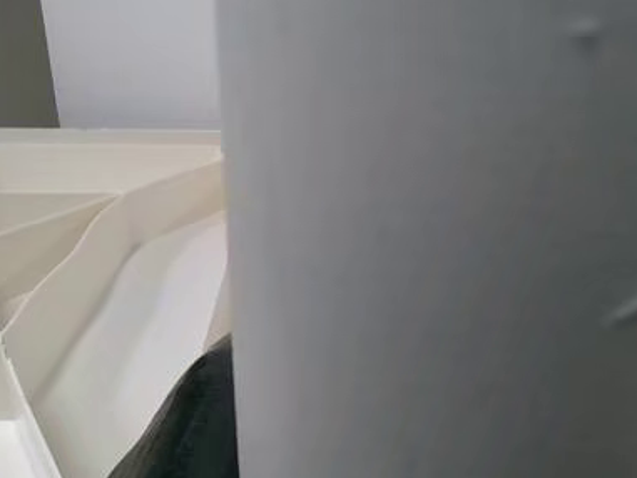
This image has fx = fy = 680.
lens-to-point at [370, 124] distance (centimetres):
5.1
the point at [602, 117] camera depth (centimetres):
4.7
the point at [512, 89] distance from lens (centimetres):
4.7
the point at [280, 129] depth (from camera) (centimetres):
5.5
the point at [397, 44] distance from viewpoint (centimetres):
4.9
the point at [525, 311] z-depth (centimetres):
5.2
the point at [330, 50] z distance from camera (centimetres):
5.1
